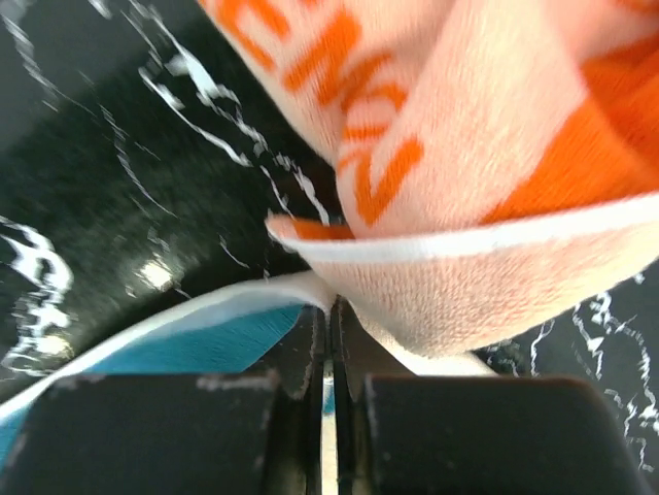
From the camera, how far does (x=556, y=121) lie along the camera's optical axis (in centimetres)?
9.6

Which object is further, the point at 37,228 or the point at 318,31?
the point at 37,228

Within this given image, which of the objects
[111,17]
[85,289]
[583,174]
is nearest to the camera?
[583,174]

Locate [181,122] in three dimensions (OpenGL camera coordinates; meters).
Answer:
(-0.053, 0.045, -0.139)

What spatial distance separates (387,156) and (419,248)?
26 mm

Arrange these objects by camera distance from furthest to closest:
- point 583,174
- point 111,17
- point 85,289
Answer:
1. point 85,289
2. point 111,17
3. point 583,174

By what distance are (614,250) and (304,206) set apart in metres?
0.101

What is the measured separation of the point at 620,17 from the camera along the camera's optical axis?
0.138 metres

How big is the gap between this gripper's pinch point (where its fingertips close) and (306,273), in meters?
0.020

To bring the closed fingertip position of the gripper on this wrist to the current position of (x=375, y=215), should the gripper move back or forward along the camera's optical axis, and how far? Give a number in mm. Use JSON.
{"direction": "back", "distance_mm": 42}

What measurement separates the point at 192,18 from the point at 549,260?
0.128 meters

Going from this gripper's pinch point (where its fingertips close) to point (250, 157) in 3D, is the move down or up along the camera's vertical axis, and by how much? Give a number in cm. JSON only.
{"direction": "up", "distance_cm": 5.4}

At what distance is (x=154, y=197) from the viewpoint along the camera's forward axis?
147 millimetres

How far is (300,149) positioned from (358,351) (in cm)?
8.5

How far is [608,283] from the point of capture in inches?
3.66

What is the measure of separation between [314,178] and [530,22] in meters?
0.083

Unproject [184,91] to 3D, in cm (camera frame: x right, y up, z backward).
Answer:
(-5.1, 5.5, -13.6)

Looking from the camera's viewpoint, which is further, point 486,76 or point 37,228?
point 37,228

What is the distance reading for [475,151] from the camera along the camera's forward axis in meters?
0.094

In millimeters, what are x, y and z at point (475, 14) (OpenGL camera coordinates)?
(35, 59, -100)

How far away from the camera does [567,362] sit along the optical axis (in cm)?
20.6

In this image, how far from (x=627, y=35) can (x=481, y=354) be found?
141mm

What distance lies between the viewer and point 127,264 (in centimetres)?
15.5

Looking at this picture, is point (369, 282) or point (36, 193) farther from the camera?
point (36, 193)

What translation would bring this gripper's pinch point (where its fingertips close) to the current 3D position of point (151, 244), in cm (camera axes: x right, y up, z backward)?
(-6.8, 2.2, -0.4)

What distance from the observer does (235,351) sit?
0.545 ft

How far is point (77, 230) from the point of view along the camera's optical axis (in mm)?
148
